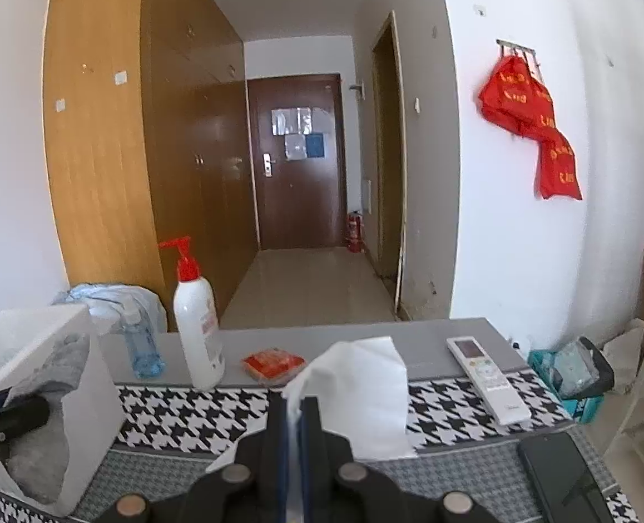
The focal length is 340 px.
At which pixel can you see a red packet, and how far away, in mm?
[274,365], 422 mm

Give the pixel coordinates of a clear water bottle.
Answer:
(141, 345)

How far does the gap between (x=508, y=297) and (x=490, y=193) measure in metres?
0.471

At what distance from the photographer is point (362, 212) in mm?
3674

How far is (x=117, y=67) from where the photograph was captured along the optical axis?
113.5cm

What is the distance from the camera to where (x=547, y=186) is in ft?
3.820

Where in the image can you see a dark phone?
(569, 496)

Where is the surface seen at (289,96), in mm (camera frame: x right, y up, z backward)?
(-319, 1861, -3493)

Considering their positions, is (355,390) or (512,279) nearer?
(355,390)

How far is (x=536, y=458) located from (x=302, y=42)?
4.108 m

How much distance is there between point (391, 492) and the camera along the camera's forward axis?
62 millimetres

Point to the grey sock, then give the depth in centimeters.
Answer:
[52, 440], 12.4 centimeters

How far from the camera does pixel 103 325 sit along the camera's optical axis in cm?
110.6

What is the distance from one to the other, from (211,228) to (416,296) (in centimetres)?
137.9

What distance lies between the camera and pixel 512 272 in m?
1.337

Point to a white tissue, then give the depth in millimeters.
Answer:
(363, 384), 121 millimeters

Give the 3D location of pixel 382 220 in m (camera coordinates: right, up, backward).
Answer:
(0.505, 0.346, -2.801)

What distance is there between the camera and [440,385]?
407 mm

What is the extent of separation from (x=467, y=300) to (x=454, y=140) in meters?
0.670

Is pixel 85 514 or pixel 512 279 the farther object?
pixel 512 279

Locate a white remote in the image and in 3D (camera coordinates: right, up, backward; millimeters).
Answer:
(486, 379), at (215, -141, -383)

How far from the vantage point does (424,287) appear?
5.742 feet
